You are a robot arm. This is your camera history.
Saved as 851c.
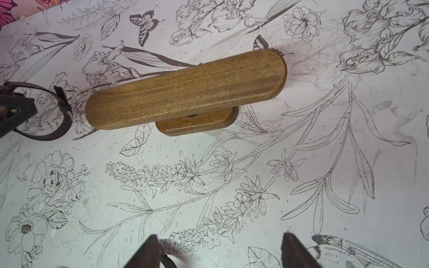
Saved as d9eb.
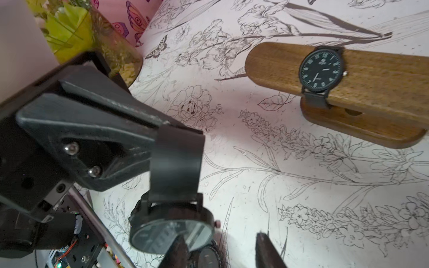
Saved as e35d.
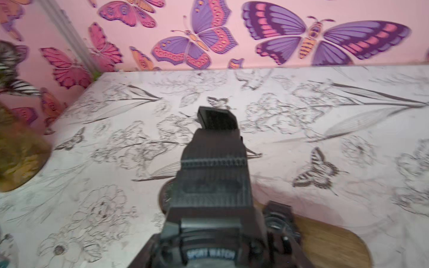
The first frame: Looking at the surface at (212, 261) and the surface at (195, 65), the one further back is the surface at (195, 65).
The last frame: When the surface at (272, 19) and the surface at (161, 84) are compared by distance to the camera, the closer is the surface at (272, 19).
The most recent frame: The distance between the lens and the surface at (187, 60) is 668 mm.
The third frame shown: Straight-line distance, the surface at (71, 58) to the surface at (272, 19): 723 mm.
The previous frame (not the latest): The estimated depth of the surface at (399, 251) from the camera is 181 mm.
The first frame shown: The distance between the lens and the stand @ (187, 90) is 229 mm.
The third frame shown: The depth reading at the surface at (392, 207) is 282 mm.
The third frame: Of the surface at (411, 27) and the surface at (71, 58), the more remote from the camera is the surface at (71, 58).
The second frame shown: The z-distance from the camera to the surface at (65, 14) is 451 mm.
